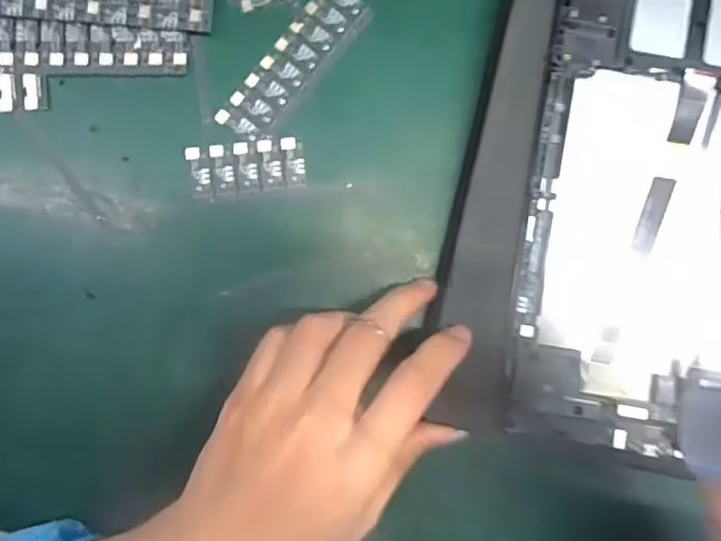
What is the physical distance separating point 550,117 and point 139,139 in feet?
0.682

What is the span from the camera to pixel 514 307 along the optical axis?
1.030 feet

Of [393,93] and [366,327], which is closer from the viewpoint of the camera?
[366,327]

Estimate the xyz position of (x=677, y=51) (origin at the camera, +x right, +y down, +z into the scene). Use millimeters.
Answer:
(160, -111, 308)

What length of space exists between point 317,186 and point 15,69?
0.163m

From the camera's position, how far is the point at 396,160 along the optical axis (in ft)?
1.035

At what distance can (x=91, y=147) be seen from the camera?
0.312 meters

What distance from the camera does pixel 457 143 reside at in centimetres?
31.1

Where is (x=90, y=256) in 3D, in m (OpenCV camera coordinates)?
(-0.138, -0.007, 0.309)

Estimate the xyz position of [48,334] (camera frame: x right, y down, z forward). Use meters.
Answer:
(-0.160, 0.033, 0.312)

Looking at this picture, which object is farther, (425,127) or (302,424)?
(425,127)

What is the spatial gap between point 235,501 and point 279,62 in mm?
214

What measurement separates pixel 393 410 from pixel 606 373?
11.7 centimetres

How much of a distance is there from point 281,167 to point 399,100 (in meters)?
0.070

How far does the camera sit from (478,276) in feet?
1.044

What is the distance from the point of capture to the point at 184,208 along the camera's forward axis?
1.024 feet

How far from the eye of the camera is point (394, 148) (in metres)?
0.315

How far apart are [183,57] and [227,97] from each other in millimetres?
30

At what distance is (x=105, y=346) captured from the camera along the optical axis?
0.311 meters

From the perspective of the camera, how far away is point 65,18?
0.303 m
